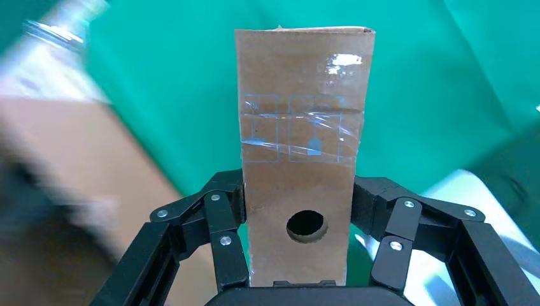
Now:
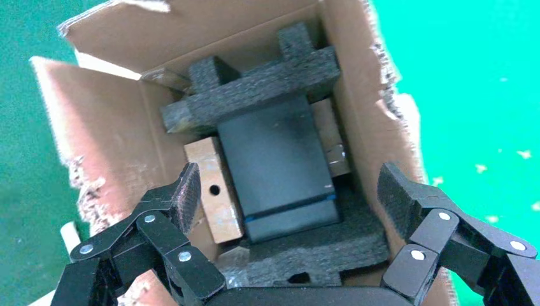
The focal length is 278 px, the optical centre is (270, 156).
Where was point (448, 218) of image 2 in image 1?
on the gripper
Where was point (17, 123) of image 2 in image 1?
out of view
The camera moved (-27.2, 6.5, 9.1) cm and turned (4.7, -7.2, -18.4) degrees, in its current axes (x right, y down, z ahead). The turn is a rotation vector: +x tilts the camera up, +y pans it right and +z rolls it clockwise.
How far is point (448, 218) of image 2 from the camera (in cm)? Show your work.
In image 1: it moves with the camera, so can't triangulate
Depth by eye ≈ 10.5 cm
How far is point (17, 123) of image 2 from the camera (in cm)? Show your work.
In image 1: out of view, so can't triangulate
Depth by eye ≈ 46.8 cm
